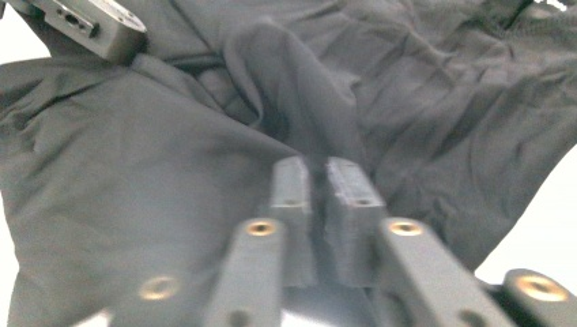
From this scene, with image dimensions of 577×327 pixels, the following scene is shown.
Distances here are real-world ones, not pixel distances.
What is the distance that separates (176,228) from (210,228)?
1.2 centimetres

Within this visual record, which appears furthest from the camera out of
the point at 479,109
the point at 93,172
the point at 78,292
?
the point at 479,109

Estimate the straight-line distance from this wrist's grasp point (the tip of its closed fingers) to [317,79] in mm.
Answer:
41

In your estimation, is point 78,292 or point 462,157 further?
point 462,157

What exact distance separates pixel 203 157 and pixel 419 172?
0.318ft

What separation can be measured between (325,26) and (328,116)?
0.084 m

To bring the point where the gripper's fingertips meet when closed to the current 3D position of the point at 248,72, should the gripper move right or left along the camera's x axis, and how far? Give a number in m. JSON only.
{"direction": "left", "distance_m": 0.027}

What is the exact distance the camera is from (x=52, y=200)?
10.8cm

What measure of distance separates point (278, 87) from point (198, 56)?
56mm

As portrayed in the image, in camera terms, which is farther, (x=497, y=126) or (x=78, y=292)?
(x=497, y=126)

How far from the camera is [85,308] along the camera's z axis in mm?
91

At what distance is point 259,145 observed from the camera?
113mm

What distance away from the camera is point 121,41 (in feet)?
0.476

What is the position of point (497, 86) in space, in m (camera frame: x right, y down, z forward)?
(0.105, -0.038, 0.147)

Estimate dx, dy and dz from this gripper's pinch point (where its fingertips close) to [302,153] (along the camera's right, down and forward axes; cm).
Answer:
(-0.3, -1.0, 0.4)

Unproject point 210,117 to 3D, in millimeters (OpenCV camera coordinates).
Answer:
(-31, -18, 118)

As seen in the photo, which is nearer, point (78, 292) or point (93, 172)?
point (78, 292)

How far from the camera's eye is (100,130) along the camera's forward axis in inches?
4.97

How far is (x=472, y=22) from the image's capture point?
186 millimetres

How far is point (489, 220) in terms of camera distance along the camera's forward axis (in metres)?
0.122

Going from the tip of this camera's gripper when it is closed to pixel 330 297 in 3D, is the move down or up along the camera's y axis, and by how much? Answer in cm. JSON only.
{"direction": "down", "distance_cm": 3.5}

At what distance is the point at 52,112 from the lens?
134mm

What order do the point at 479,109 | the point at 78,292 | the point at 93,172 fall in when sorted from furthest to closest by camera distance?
the point at 479,109 → the point at 93,172 → the point at 78,292

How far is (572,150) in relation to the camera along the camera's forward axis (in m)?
0.139

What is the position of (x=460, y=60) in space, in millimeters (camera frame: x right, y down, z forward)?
(102, -61, 174)

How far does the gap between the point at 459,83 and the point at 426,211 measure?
0.077 metres

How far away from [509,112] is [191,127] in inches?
5.82
